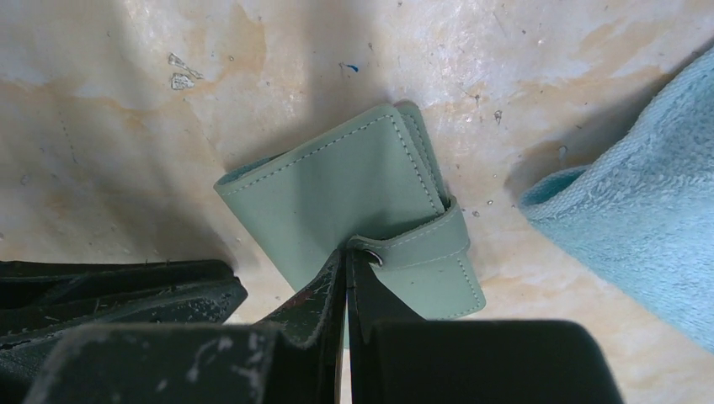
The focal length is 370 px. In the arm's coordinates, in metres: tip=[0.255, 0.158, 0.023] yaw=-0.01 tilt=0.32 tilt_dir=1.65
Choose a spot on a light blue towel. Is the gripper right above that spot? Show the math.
Light blue towel: pixel (623, 209)
Going straight down, the gripper lands at: (349, 234)
Error right in the picture ~ 0.091 m
Error up in the picture ~ 0.034 m
Picture right, in the arm's axes = (cos(yaw), sin(yaw)) = (cos(-0.01), sin(-0.01)) = (1.000, -0.010)
Picture up, in the arm's axes = (-sin(yaw), cos(yaw)) = (0.010, 1.000)
Move = error right * picture right + error up * picture up = 0.091 * (1.000, -0.010) + 0.034 * (0.010, 1.000) = (0.091, 0.033) m
Target = tip + move = (0.255, 0.158) + (0.091, 0.033) = (0.346, 0.191) m
Distance to move = sqrt(0.091**2 + 0.033**2) = 0.097 m
Lined up (within 0.02 m)? 0.097 >= 0.02, so no
